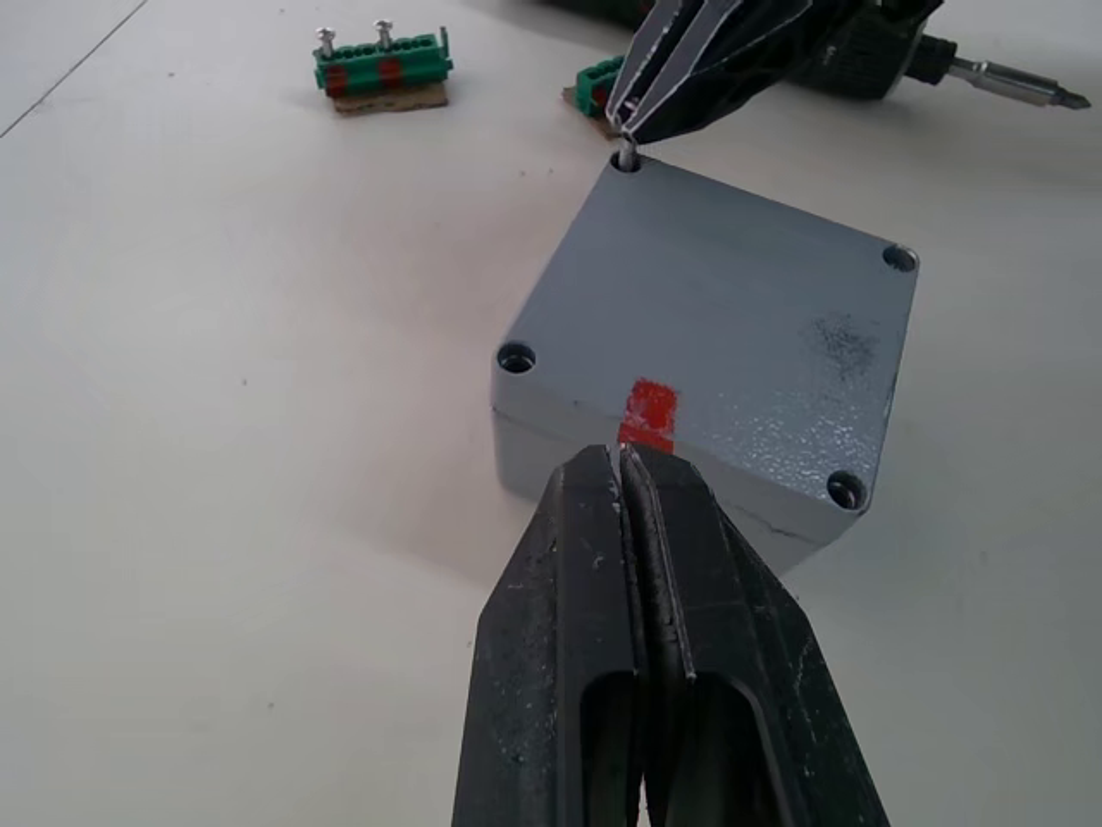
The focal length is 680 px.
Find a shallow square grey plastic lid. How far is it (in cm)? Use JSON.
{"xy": [686, 283], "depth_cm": 14.2}
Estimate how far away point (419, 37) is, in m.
0.242
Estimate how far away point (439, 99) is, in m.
0.248
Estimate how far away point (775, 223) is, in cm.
15.1
